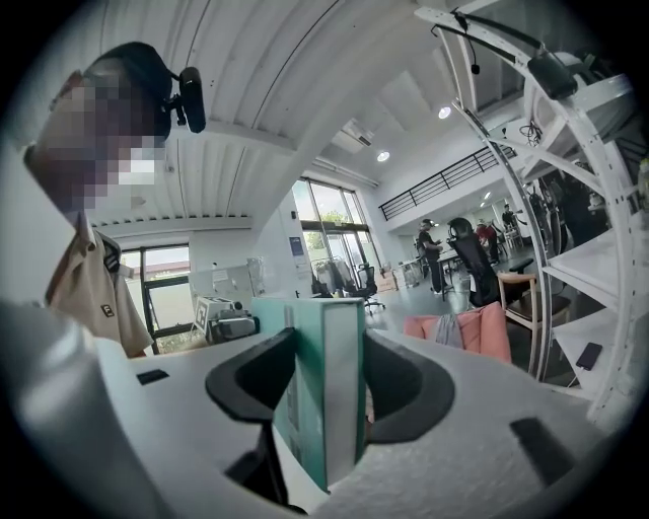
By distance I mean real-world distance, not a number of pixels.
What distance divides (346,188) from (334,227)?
238.8cm

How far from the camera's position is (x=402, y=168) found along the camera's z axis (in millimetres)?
5820

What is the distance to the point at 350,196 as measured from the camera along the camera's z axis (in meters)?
6.409

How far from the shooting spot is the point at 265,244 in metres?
3.066

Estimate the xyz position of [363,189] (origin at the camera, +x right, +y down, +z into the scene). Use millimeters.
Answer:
(1747, -3027, 6618)

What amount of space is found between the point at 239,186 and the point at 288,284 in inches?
80.85

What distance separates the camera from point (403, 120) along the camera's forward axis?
161.14 inches

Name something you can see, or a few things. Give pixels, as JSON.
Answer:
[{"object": "seat", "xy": [477, 329]}]

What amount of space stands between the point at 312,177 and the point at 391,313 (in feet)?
15.935

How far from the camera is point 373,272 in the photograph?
4047 mm

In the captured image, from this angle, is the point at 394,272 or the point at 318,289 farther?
the point at 394,272

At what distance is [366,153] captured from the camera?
17.309ft

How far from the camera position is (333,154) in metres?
5.001

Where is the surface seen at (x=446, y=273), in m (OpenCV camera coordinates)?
(3.254, 0.502, 3.465)

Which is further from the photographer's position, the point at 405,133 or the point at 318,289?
the point at 405,133

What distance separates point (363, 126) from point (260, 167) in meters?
4.563

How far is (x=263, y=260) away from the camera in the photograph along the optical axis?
2571 millimetres

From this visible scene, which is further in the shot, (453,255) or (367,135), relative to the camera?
(367,135)
